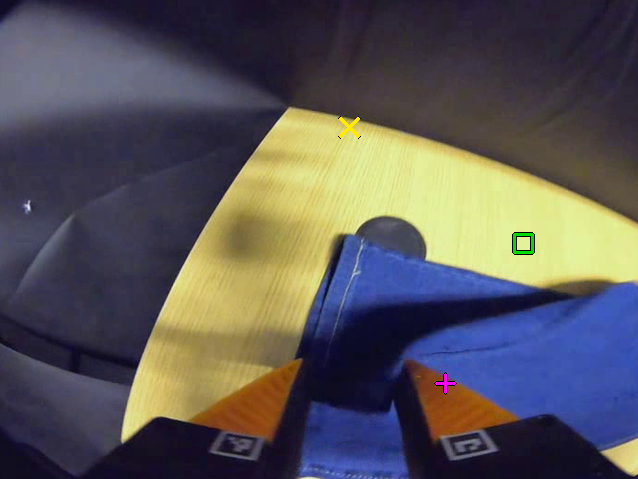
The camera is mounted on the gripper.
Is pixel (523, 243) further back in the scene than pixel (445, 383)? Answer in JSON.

{"estimate": true}

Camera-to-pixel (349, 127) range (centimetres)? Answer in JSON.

{"estimate_cm": 38.0}

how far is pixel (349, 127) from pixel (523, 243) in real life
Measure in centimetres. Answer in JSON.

{"estimate_cm": 28.8}

